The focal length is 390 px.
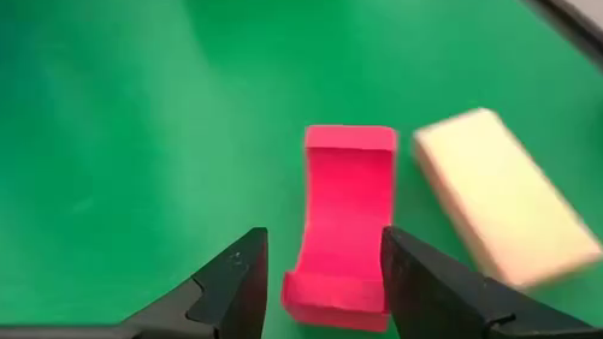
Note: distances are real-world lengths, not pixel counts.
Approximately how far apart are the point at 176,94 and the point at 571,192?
7.06 inches

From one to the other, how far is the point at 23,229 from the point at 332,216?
0.460 feet

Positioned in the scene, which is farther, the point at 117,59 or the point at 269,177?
the point at 117,59

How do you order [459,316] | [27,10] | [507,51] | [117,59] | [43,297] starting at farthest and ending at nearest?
[27,10], [117,59], [507,51], [43,297], [459,316]

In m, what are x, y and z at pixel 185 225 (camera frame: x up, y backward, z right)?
(-0.023, -0.160, -0.048)

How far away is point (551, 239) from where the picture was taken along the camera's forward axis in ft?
0.397

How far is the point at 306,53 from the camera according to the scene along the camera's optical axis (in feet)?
0.666

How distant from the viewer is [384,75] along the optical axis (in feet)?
0.618

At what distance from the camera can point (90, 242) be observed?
0.161 meters

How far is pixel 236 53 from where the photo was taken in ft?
0.690

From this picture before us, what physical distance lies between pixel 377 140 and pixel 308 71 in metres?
0.078

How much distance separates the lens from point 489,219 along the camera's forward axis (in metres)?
0.127

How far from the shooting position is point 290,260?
0.146 meters

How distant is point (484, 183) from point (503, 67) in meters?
0.075

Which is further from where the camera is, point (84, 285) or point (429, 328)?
point (84, 285)

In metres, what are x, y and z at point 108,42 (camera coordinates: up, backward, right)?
(0.076, -0.229, -0.115)

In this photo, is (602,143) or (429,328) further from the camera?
(602,143)

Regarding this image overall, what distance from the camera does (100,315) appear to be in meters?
0.143

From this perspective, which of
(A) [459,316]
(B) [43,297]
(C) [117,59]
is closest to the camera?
(A) [459,316]

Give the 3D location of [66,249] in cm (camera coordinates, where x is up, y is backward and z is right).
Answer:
(-3.4, -16.0, -10.0)

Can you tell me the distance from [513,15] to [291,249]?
159 millimetres

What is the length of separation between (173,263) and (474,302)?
0.118 meters

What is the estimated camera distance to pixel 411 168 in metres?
0.160
